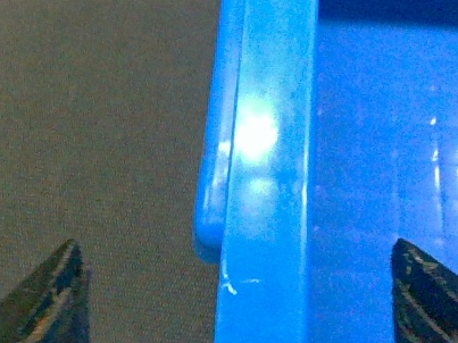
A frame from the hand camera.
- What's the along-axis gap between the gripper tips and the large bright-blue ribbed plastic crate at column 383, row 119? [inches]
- 6.1 in
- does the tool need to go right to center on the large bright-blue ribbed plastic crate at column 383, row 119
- yep
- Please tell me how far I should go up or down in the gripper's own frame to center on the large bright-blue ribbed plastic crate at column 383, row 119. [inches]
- down: 1.7 in
